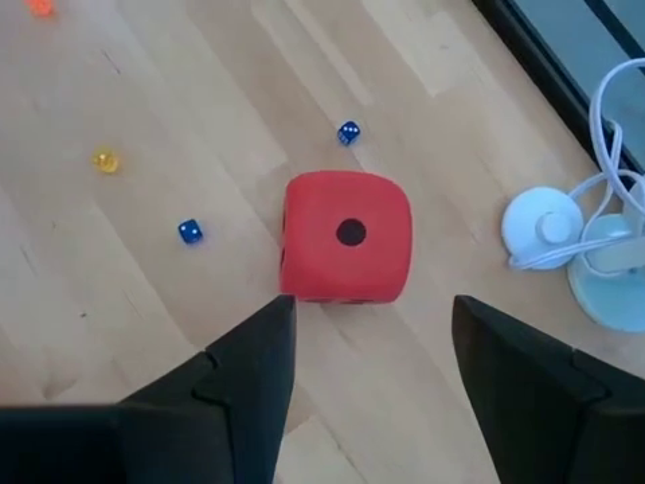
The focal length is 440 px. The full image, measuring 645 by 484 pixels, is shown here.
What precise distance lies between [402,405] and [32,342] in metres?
0.267

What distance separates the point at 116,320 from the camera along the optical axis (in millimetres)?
314

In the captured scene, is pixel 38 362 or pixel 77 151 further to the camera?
pixel 77 151

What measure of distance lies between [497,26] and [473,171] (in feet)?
0.489

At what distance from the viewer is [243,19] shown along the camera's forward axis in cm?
37.3

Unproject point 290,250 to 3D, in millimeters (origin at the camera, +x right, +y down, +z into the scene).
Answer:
(-19, 5, 268)

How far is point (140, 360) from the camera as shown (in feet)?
1.021

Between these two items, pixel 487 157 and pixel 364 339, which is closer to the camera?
pixel 364 339

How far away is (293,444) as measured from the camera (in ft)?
1.037

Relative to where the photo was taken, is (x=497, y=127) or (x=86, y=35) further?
(x=497, y=127)

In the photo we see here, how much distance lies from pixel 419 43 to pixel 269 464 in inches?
15.60

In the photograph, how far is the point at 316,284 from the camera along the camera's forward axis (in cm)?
26.8

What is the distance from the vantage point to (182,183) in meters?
0.339

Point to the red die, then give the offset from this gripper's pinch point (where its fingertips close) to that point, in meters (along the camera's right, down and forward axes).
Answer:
(344,253), offset (-0.001, -0.011, 0.155)

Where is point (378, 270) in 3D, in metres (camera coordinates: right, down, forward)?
(0.034, 0.018, 0.265)

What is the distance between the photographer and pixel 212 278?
329 millimetres

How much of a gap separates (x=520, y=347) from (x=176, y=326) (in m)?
0.285

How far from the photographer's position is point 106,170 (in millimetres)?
331
